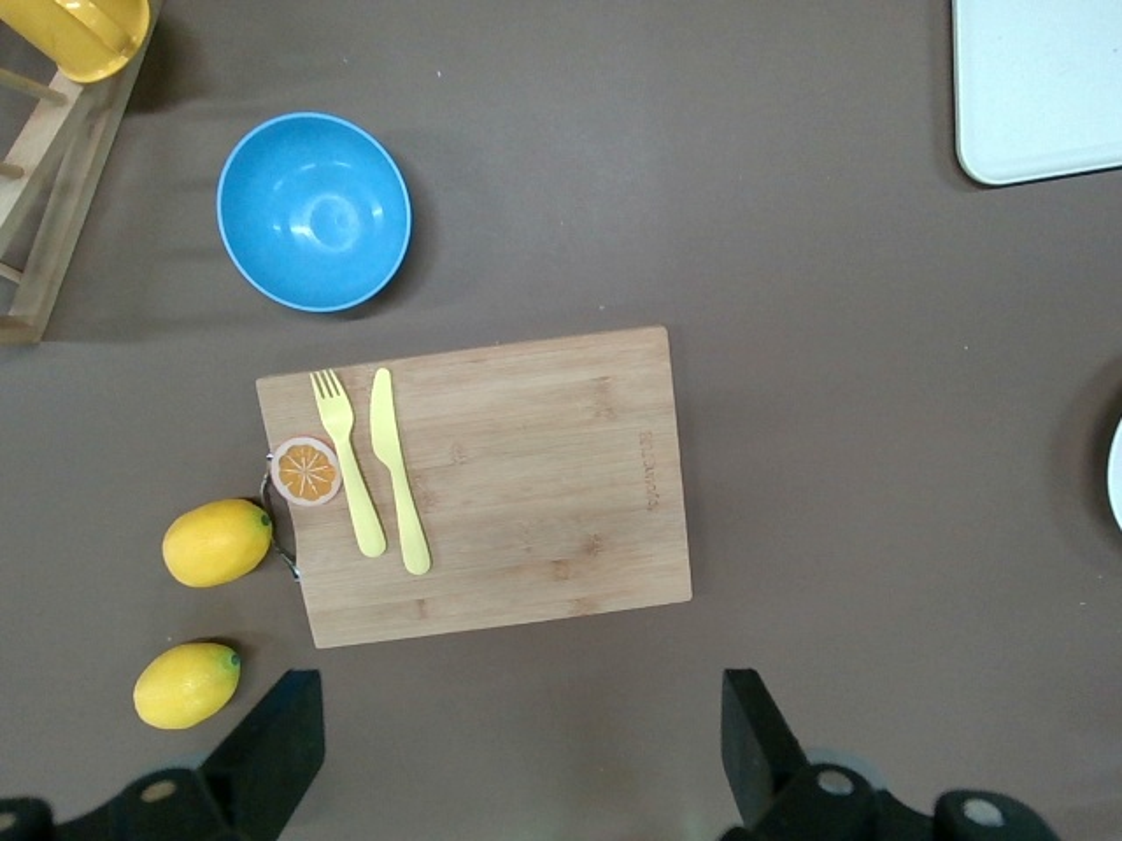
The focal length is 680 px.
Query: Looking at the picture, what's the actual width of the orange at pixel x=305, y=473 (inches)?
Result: That'd be about 2.2 in.
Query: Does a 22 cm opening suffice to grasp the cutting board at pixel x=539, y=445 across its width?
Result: no
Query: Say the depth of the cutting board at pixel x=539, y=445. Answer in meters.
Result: The camera is 0.554 m from the cutting board at pixel x=539, y=445.
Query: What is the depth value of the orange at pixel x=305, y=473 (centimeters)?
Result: Roughly 54.8 cm.
